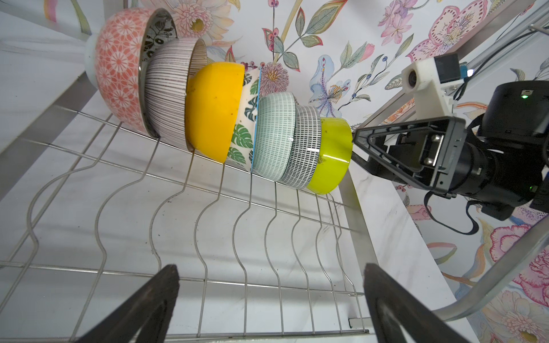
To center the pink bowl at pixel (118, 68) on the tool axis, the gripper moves 12.4 cm to the left and 8.5 cm up.
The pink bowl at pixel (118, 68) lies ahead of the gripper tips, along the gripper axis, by 11.0 cm.
